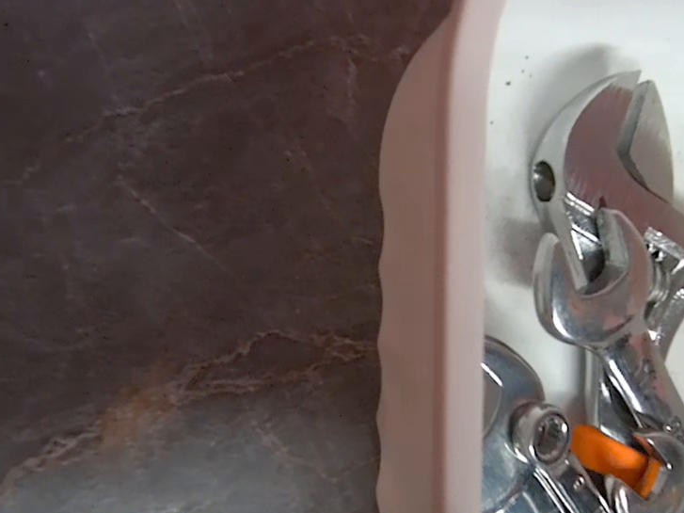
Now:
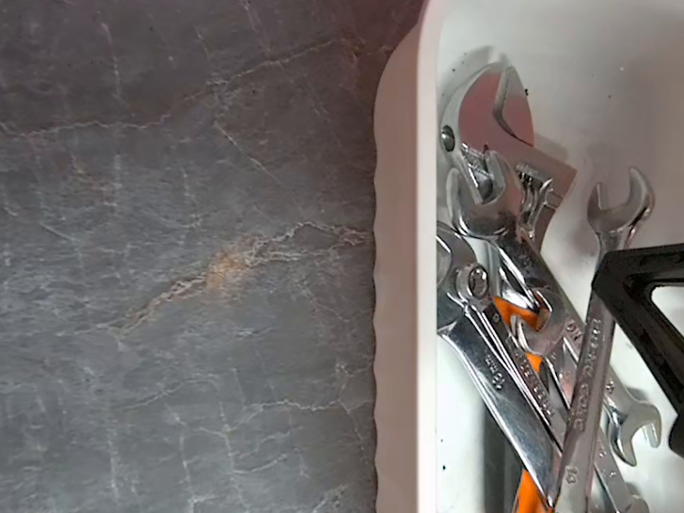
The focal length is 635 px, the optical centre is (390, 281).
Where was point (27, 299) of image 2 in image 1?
out of view
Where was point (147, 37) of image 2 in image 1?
out of view
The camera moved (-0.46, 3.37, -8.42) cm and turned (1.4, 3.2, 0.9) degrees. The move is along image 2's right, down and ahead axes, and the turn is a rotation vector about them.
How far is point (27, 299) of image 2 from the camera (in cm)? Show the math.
In image 1: out of view, so can't triangulate
Depth by eye ≈ 19.0 cm
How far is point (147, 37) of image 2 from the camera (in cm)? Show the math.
In image 1: out of view, so can't triangulate
Depth by eye ≈ 20.1 cm
